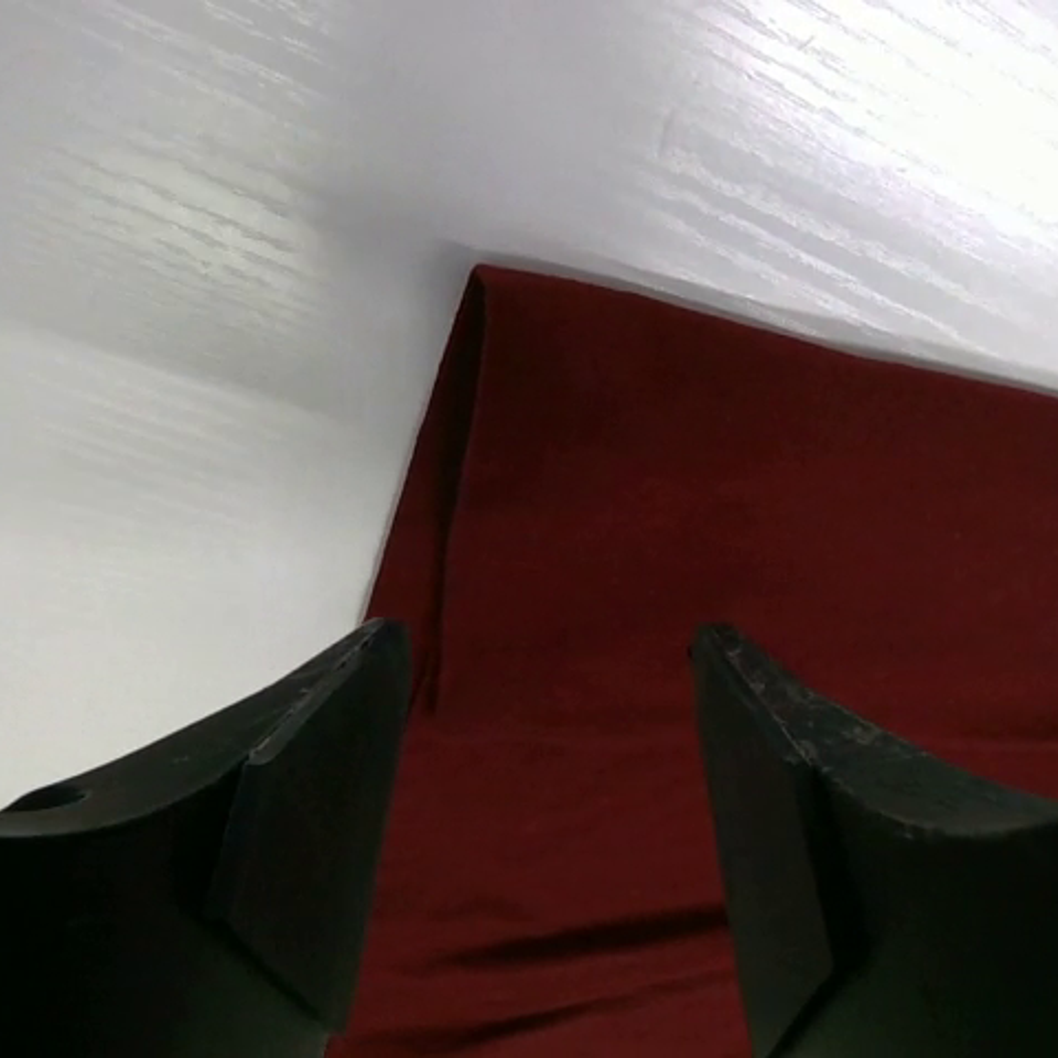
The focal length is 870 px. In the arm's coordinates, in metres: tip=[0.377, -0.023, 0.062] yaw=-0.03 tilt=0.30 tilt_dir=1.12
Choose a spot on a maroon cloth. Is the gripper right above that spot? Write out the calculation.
Maroon cloth: pixel (1028, 578)
Spot straight below the gripper: (527, 499)
Gap right in the image: about 0.127 m
Gap up in the image: about -0.035 m
Image right, in the arm's axes = (cos(yaw), sin(yaw)) = (cos(-0.03), sin(-0.03)) = (1.000, -0.030)
Image up, in the arm's axes = (-sin(yaw), cos(yaw)) = (0.030, 1.000)
Move = gap right * image right + gap up * image up = 0.127 * (1.000, -0.030) + (-0.035) * (0.030, 1.000) = (0.126, -0.039) m
Target = tip + move = (0.377, -0.023) + (0.126, -0.039) = (0.503, -0.062) m
Distance to move = sqrt(0.126^2 + (-0.039)^2) = 0.132 m
Lined up (within 0.02 m)? 0.132 >= 0.02, so no
